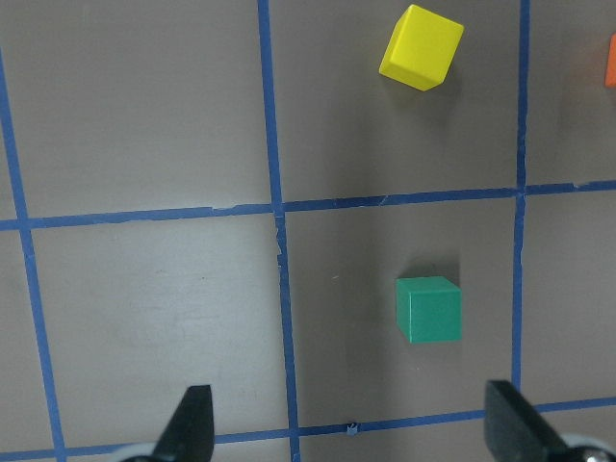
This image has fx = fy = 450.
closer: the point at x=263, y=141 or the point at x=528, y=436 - the point at x=528, y=436
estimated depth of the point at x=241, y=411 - 46.3 cm
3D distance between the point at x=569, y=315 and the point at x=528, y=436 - 41.6 cm
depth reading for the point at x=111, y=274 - 43.2 cm
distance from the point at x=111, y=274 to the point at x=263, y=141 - 19.5 cm
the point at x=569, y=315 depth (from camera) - 46.9 cm
